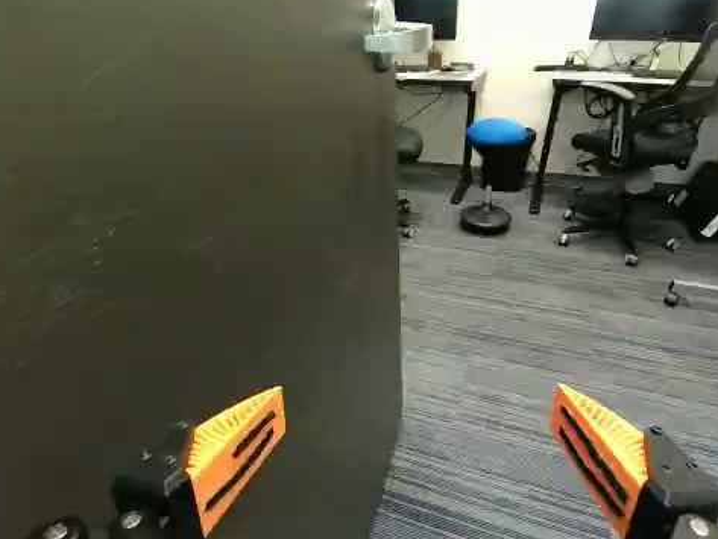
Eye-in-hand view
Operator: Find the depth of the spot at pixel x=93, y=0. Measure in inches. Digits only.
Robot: 7.1
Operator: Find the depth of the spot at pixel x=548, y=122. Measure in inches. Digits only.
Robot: 93.3
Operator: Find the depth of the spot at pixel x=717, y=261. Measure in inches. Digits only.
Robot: 66.4
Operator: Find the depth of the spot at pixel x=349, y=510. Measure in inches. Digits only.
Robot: 25.9
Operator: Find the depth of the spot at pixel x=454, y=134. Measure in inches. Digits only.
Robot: 112.6
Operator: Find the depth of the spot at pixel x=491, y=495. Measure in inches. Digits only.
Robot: 34.5
